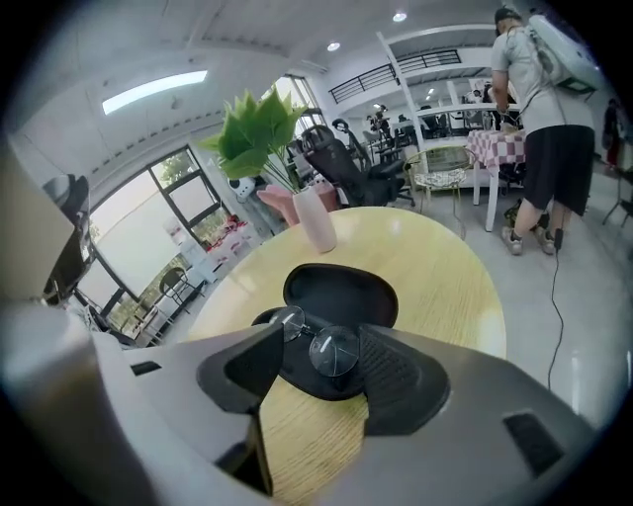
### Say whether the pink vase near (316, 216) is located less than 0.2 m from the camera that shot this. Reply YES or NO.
NO

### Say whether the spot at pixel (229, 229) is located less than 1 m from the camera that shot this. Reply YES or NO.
NO

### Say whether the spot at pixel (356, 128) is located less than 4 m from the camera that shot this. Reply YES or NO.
NO

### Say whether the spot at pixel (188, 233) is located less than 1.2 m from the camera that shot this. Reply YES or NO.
NO

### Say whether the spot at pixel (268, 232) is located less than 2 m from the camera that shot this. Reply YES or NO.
NO

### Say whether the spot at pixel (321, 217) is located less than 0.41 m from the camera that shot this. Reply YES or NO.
YES

